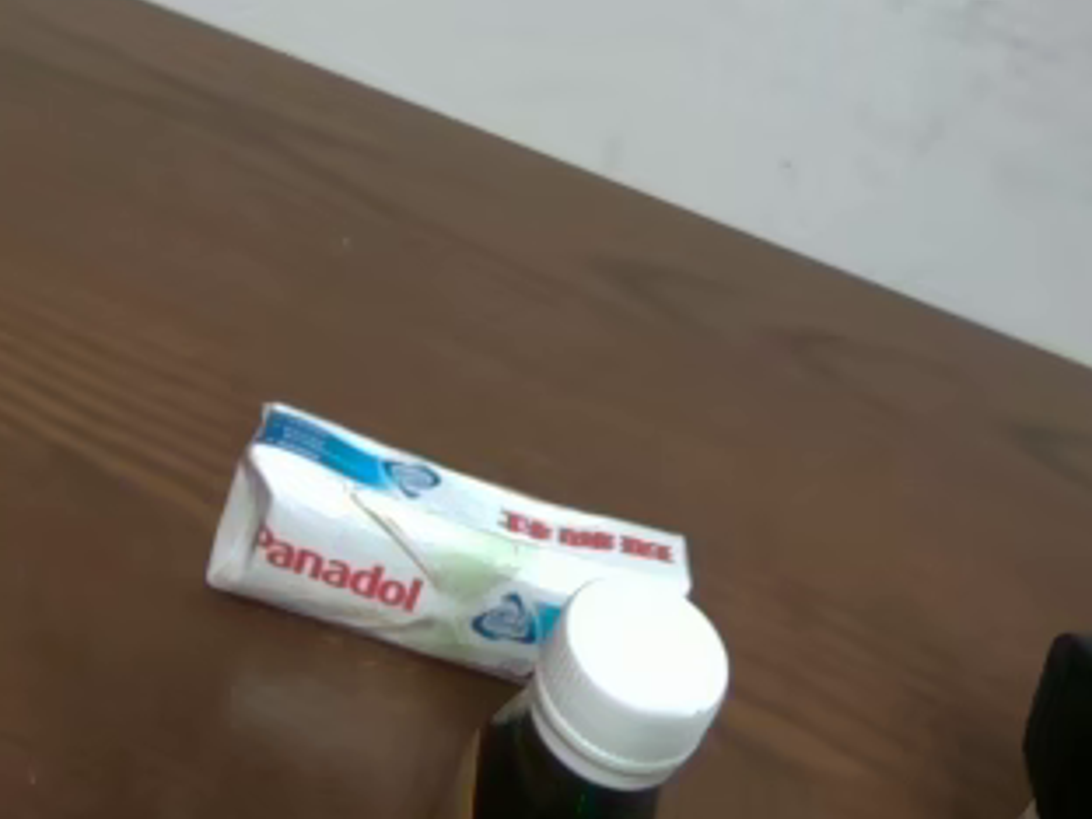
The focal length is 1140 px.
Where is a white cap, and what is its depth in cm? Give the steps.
Location: (631, 677)
Edges: (582, 775), (673, 593)
Size in pixels = √((673 - 582)² + (775 - 593)²) = 203 px
Physical size ≈ 3.3 cm
Depth = focal length · physical size / size in pixels = 1140 · 3.3 / 203 = 18.5 cm
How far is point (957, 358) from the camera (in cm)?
56.9
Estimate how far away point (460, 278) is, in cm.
49.9
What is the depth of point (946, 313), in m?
0.61
